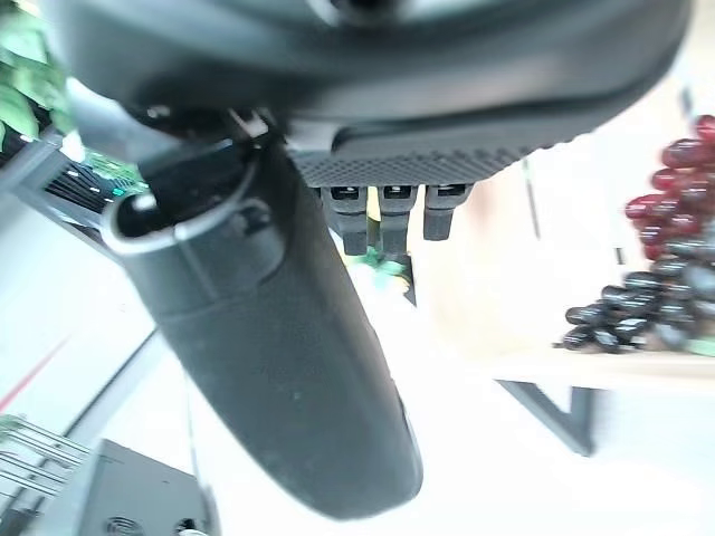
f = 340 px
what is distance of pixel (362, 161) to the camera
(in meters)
0.067 meters
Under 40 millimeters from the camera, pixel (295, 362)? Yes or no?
no
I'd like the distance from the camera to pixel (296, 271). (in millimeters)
63 millimeters
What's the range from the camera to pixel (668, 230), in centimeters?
21.4 centimeters
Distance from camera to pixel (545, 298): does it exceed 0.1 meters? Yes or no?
yes
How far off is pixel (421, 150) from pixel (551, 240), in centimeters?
27.3 centimeters
